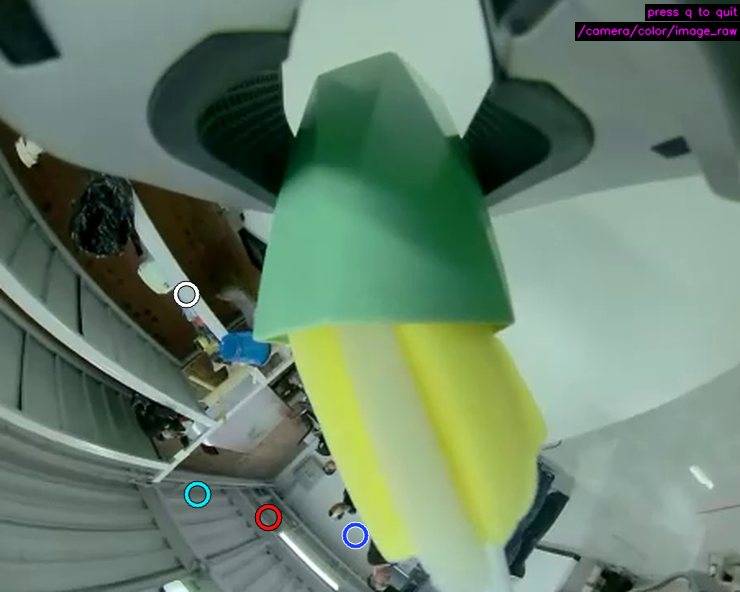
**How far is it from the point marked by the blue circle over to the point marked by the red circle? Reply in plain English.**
roughly 178 centimeters

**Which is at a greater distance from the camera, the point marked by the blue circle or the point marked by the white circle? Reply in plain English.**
The point marked by the blue circle is deeper.

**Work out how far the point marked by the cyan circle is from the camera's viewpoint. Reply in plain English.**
It's 240 centimeters away.

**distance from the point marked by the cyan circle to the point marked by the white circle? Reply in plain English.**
approx 364 centimeters

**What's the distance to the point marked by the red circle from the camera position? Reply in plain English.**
Depth: 333 centimeters.

